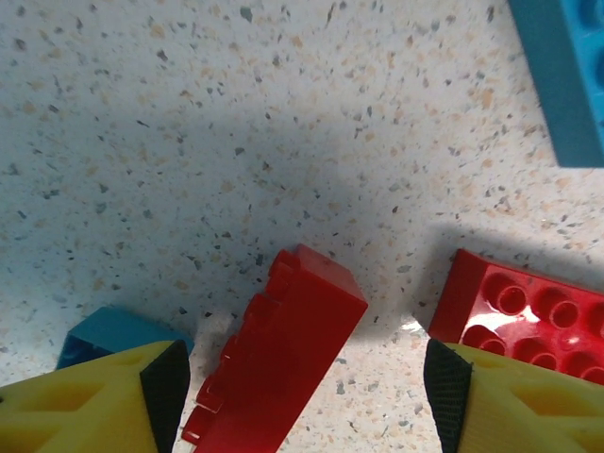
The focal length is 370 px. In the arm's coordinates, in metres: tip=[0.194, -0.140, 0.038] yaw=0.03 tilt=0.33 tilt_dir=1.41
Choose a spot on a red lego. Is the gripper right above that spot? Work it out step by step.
Red lego: at (535, 320)
Going straight down, the gripper lands at: (306, 360)
Gap right in the image ≈ 0.067 m
Gap up in the image ≈ 0.005 m
Image right, in the arm's axes = (cos(yaw), sin(yaw)) = (cos(0.03), sin(0.03)) = (1.000, 0.030)
Image up, in the arm's axes = (-sin(yaw), cos(yaw)) = (-0.030, 1.000)
Move = gap right · image right + gap up · image up = 0.067 · (1.000, 0.030) + 0.005 · (-0.030, 1.000) = (0.067, 0.007) m
Target = tip + move = (0.194, -0.140) + (0.067, 0.007) = (0.261, -0.133) m
Length of the move = √(0.067² + 0.007²) = 0.067 m
Lined up (within 0.02 m)? 0.067 ≥ 0.02, so no
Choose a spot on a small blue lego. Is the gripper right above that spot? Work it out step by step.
Small blue lego: at (111, 330)
Going straight down, the gripper lands at: (306, 360)
Gap right in the image ≈ -0.056 m
Gap up in the image ≈ 0.002 m
Image right, in the arm's axes = (cos(yaw), sin(yaw)) = (cos(0.03), sin(0.03)) = (1.000, 0.030)
Image up, in the arm's axes = (-sin(yaw), cos(yaw)) = (-0.030, 1.000)
Move = gap right · image right + gap up · image up = -0.056 · (1.000, 0.030) + 0.002 · (-0.030, 1.000) = (-0.056, 0.000) m
Target = tip + move = (0.194, -0.140) + (-0.056, 0.000) = (0.138, -0.140) m
Length of the move = √((-0.056)² + 0.000²) = 0.056 m
Lined up (within 0.02 m)? 0.056 ≥ 0.02, so no
